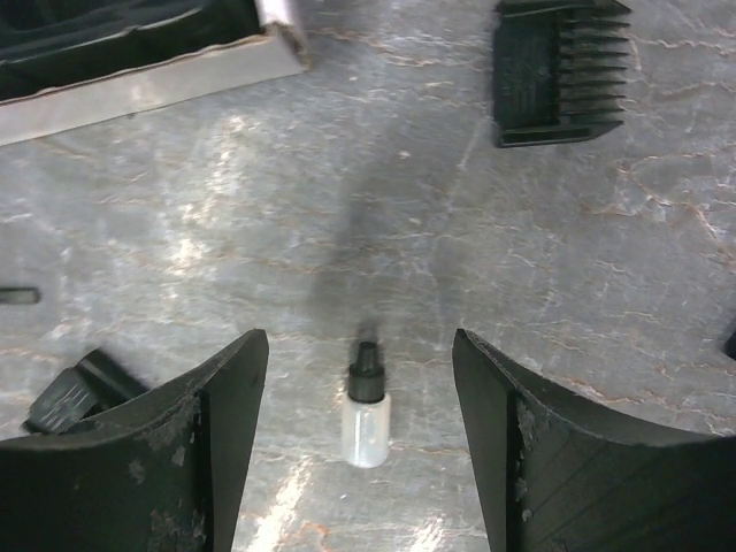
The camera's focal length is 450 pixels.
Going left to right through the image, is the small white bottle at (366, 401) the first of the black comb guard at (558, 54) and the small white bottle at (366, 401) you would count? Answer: yes
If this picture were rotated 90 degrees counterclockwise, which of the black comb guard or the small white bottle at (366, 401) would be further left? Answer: the black comb guard
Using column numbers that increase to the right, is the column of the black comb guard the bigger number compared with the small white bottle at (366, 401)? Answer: yes
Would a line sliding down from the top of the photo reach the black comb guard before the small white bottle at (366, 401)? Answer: yes
